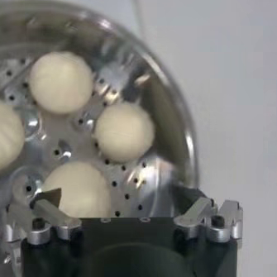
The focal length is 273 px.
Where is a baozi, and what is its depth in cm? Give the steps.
Position in the image: (61, 82)
Endpoints: (29, 85), (92, 81)
Size in the image = √((92 − 29)² + (85 − 81)²) = 63 px
True size ≈ 7.5 cm
Depth = focal length × true size ÷ size in the image = 273 × 7.5 ÷ 63 = 32.5 cm
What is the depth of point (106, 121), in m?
0.332
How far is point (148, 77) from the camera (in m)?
0.345
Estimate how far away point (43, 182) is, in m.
0.303
